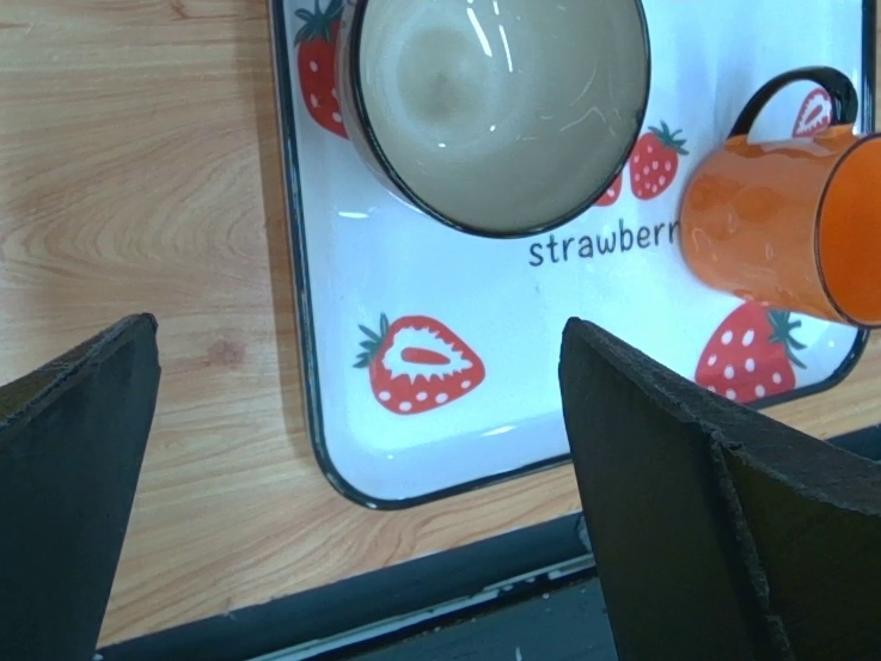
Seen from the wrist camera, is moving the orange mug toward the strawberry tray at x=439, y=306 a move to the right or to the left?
Left.
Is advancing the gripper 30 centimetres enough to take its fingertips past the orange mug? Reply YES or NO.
YES.
